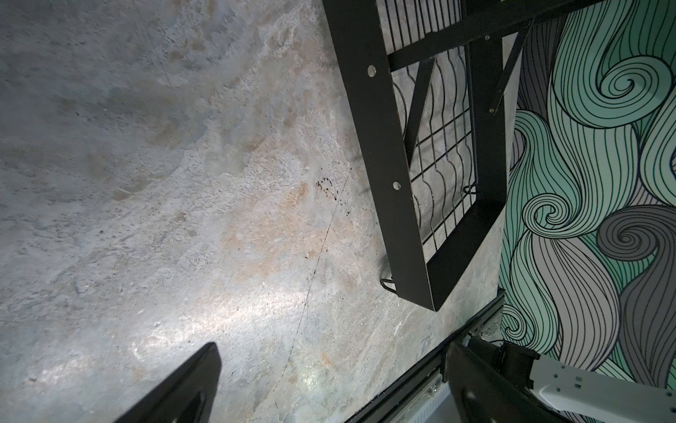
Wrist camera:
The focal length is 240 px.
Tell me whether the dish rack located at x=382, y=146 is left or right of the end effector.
right
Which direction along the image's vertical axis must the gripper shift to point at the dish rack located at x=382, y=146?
up
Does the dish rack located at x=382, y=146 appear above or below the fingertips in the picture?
above
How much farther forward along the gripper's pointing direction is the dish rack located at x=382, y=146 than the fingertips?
about 0.160 m
